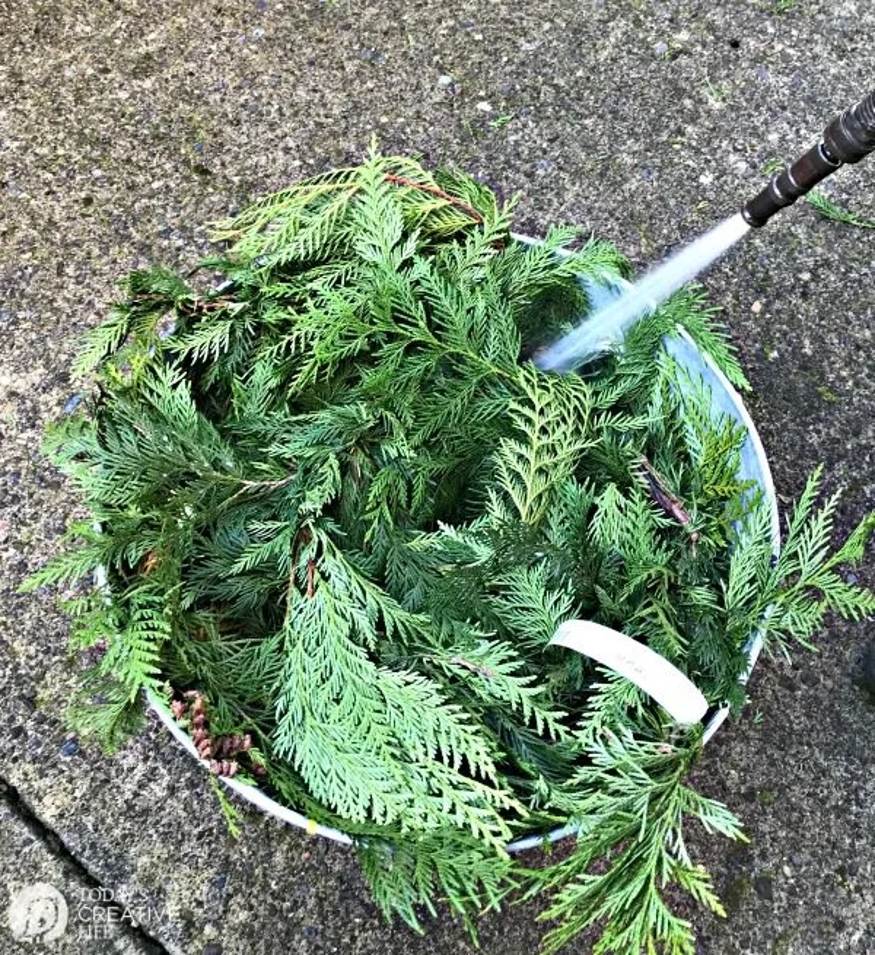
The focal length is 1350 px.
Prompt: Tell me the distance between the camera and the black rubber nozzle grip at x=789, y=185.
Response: 956 mm

